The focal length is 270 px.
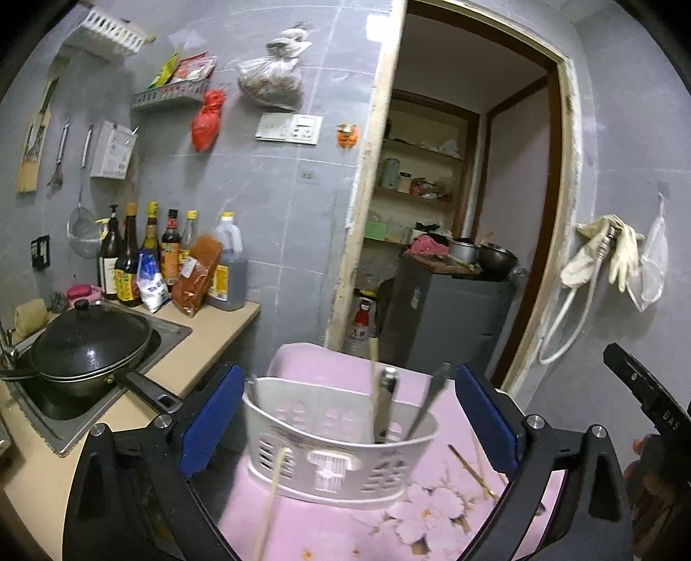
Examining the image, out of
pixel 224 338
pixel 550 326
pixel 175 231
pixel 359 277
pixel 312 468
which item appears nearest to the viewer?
pixel 312 468

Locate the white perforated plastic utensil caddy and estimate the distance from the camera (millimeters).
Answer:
(337,453), 196 millimeters

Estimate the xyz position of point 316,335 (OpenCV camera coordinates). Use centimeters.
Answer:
(-9.2, 13.0, 77.9)

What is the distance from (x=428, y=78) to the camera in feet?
4.847

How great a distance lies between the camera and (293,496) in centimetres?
22.2

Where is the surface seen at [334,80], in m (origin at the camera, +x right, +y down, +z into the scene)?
(-0.037, -0.586, 0.564)

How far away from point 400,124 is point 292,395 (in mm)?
2120

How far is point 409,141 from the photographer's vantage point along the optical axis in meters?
1.790

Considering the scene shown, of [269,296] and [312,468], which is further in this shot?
[269,296]

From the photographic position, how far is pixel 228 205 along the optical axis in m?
0.668

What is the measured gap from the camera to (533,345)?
2.566 feet

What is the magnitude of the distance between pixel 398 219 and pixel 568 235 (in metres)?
1.410

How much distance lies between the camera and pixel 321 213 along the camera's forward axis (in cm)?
68.0

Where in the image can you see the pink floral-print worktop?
(337, 531)

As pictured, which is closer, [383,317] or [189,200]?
[189,200]

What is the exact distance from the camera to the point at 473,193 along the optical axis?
1732 millimetres

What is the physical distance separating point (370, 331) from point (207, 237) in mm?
1343

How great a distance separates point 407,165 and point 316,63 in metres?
1.465

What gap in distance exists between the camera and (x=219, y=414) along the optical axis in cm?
8.1
